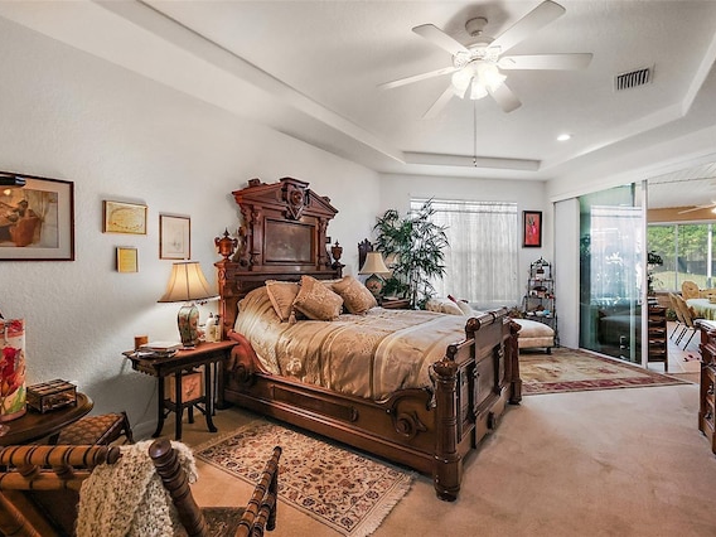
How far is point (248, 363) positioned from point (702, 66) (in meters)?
4.26

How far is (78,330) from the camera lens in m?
2.43

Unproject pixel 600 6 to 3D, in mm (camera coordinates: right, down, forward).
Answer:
(1488, -1606, 2253)

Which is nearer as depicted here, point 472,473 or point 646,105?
point 472,473

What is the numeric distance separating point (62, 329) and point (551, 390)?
4.28m

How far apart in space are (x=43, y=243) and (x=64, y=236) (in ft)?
0.41

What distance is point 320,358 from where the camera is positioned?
266 centimetres

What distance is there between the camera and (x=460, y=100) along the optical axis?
11.6ft

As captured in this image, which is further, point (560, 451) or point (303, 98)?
point (303, 98)

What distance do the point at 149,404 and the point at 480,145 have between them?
473 cm

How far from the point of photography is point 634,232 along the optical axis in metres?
4.81

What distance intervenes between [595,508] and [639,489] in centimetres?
39

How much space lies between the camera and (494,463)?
242 cm

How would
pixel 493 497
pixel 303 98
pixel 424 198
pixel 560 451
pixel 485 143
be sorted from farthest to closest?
1. pixel 424 198
2. pixel 485 143
3. pixel 303 98
4. pixel 560 451
5. pixel 493 497

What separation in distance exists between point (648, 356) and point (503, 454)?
345 centimetres

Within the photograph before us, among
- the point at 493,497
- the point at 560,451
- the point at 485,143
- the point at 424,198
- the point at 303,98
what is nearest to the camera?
the point at 493,497

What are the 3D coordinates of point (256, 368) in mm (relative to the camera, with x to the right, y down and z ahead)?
(-854, 840, 3060)

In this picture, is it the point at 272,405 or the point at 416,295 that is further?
the point at 416,295

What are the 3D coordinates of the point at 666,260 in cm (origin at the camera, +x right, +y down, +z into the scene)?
(726, -20, 866)

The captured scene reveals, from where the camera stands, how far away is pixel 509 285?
20.1 feet

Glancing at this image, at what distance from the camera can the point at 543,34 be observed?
2529mm

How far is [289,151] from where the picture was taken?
4103 millimetres

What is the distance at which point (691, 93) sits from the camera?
10.6 ft
